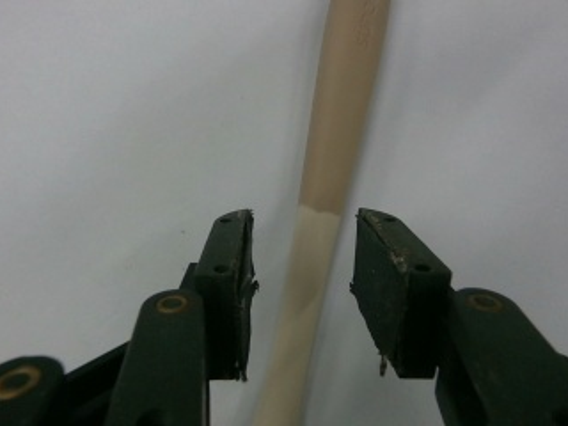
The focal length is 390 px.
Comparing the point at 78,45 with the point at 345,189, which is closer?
the point at 345,189

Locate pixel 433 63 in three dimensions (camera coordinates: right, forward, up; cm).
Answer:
(5.8, 15.1, 5.8)

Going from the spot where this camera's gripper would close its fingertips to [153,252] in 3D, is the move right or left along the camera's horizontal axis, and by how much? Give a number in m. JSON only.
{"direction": "left", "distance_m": 0.055}

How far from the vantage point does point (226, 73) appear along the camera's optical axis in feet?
0.513

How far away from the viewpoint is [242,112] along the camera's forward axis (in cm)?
15.2

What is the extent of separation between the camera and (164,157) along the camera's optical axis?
151 millimetres

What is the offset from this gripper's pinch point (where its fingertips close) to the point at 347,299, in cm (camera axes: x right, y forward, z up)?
(1.6, 2.1, -2.2)

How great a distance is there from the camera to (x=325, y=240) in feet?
0.450

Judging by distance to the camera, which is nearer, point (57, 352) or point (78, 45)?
point (57, 352)

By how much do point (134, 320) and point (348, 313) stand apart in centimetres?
7.7

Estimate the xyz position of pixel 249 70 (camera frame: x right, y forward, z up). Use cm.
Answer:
(-1.4, 15.6, 5.8)

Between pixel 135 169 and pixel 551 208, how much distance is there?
15.3 centimetres

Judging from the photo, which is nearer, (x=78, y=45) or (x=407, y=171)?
(x=407, y=171)

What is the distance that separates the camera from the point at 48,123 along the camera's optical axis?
0.517ft

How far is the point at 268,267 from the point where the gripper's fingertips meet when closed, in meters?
0.030

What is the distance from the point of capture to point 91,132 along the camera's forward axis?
155 millimetres

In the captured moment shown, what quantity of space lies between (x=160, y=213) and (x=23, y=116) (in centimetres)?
7.7

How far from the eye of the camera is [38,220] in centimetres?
14.9

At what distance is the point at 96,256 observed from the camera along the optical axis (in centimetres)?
14.4

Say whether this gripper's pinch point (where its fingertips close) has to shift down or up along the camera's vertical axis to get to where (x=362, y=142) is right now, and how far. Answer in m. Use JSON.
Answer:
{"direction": "up", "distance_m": 0.034}

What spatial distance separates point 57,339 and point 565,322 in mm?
176

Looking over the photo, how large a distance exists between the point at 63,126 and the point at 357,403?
6.12 inches

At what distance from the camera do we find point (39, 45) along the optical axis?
0.544 feet

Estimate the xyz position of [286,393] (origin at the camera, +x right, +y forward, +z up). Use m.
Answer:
(0.001, 0.127, -0.059)
